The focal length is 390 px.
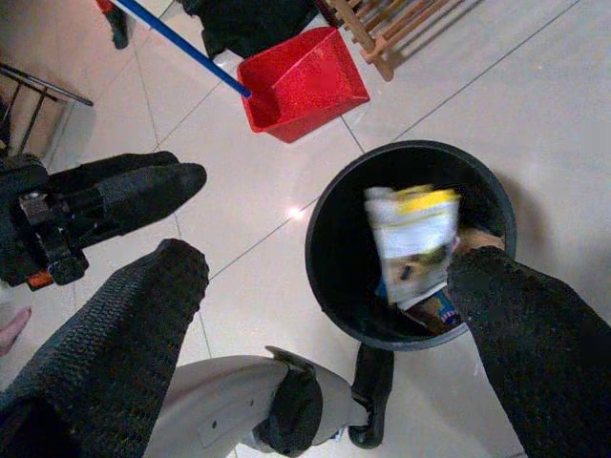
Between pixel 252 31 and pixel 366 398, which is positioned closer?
pixel 366 398

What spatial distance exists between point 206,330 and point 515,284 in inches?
36.49

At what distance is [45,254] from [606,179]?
2.228 ft

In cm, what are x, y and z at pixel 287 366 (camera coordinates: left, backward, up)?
(1.8, -39.1, -14.4)

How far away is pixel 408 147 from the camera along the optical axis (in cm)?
49.0

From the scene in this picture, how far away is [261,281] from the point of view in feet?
2.846

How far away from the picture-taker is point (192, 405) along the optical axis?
271mm

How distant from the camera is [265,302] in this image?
0.845m

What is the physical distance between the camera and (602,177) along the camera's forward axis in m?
0.561

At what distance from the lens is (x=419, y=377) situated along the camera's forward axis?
637mm

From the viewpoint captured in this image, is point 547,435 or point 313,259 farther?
point 313,259

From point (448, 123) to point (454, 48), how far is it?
0.505ft

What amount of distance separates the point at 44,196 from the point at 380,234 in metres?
0.429

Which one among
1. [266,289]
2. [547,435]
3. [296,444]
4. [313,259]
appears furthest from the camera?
[266,289]

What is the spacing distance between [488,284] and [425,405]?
62.6 cm

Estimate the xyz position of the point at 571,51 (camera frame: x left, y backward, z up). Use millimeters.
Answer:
(-435, -629, 283)

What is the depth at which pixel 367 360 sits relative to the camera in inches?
26.90

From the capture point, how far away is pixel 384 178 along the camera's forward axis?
1.839ft

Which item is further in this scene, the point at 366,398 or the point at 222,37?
the point at 222,37

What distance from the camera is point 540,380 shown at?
0.069m

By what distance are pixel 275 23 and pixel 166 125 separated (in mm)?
478

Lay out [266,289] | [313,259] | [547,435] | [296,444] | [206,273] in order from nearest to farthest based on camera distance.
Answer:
[547,435] < [206,273] < [296,444] < [313,259] < [266,289]

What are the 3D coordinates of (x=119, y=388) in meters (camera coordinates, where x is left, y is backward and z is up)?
(0.031, -0.064, -0.027)
